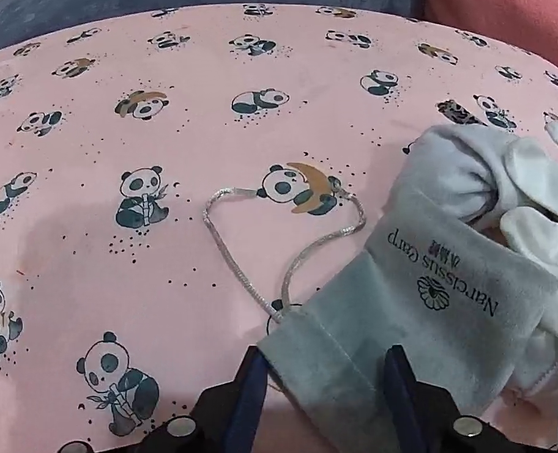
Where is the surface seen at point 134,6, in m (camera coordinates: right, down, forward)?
(-0.172, -0.254, 0.358)

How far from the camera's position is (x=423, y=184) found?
13.5cm

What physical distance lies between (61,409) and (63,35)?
0.33 meters

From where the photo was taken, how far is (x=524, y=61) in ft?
0.96

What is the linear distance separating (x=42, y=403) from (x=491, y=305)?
157mm

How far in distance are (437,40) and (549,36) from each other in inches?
9.10

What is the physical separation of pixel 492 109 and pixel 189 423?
0.838 ft

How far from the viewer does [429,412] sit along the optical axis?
0.253 ft

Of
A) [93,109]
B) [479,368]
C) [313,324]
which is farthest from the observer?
[93,109]

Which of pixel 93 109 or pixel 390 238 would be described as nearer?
pixel 390 238

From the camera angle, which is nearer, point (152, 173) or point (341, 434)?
point (341, 434)

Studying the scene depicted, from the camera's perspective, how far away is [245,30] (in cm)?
26.1

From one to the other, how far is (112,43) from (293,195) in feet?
0.73

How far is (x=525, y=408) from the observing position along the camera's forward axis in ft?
0.35

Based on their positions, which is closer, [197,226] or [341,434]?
[341,434]

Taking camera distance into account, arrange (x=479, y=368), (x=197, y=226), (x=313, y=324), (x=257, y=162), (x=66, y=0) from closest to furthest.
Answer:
(x=479, y=368)
(x=313, y=324)
(x=197, y=226)
(x=257, y=162)
(x=66, y=0)

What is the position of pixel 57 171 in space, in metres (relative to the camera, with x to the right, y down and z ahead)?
(-0.118, -0.031, 0.173)

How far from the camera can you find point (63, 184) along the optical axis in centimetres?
16.7

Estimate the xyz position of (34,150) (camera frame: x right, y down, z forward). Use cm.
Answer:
(-14.4, -4.7, 18.4)

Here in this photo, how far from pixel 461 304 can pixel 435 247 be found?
21 millimetres

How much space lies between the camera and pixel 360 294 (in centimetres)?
12.6

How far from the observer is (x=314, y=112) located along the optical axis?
7.83 inches

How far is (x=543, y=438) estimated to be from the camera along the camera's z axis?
0.10 meters
